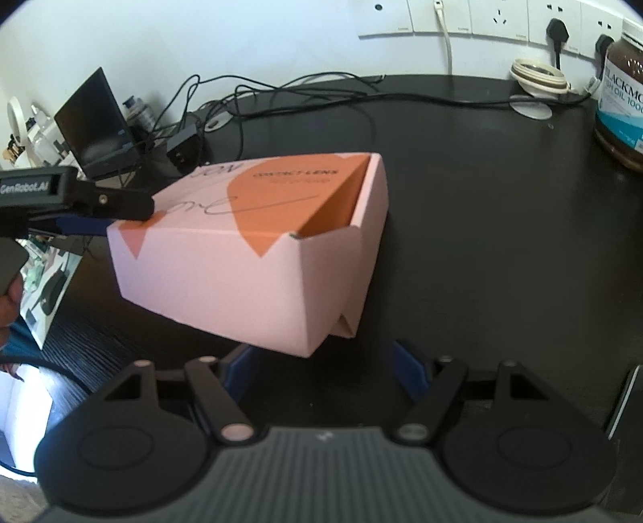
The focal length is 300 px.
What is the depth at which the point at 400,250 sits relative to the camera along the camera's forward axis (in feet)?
0.700

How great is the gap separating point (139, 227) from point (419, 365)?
0.545 feet

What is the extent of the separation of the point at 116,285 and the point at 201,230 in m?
0.268

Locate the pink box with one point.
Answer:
(249, 258)

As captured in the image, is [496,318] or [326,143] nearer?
[496,318]

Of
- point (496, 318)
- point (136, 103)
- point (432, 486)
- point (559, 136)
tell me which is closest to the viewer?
point (432, 486)

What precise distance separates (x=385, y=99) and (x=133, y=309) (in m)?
0.394

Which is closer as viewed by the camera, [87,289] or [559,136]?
[559,136]

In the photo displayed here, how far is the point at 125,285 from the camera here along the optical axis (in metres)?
0.175

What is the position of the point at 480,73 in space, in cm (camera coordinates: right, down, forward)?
(22.9, -29.6, 31.6)

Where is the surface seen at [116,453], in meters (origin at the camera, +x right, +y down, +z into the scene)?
(-0.041, 0.035, 0.040)

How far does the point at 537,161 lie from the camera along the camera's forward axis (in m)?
0.216

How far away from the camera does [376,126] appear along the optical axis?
0.302 meters

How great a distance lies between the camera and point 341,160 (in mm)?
169

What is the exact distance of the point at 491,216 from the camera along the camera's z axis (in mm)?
204

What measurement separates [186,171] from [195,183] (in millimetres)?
228

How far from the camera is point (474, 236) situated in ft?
0.656

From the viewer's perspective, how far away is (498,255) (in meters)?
0.187
